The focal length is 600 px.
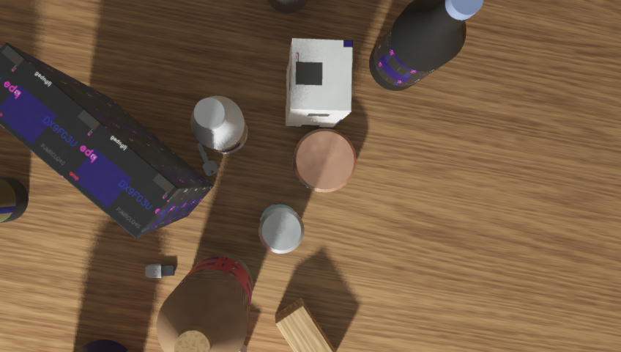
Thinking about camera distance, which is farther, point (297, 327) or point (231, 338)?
point (297, 327)

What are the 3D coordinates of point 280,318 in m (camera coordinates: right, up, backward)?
(-0.038, -0.185, -0.781)

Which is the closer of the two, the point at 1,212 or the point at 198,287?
the point at 198,287

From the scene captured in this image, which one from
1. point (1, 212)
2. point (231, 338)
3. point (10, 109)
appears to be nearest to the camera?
point (10, 109)

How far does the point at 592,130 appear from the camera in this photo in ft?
2.820

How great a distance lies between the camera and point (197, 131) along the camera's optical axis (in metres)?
0.666

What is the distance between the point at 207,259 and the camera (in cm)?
76.5

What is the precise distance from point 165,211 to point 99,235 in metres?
0.317

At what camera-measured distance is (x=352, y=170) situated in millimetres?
800

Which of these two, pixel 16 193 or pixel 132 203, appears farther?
pixel 16 193

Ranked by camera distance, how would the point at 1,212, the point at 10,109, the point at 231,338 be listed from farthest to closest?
the point at 1,212
the point at 231,338
the point at 10,109

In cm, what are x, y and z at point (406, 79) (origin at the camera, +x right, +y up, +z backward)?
(12.0, 12.0, -74.9)

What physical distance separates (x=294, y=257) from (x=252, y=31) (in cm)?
31.4

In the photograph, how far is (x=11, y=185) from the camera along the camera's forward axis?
766mm

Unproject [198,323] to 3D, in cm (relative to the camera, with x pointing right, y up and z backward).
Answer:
(-9.9, -13.0, -53.5)

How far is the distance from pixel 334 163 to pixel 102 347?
1.245ft

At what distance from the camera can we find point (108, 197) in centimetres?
49.3

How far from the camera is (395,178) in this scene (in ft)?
2.752

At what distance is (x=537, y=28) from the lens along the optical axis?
85.5cm

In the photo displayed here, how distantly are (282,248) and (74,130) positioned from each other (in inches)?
11.20

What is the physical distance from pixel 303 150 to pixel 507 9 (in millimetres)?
357

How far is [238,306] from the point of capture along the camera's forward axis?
58.5 centimetres

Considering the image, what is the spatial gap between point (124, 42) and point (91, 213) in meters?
0.233
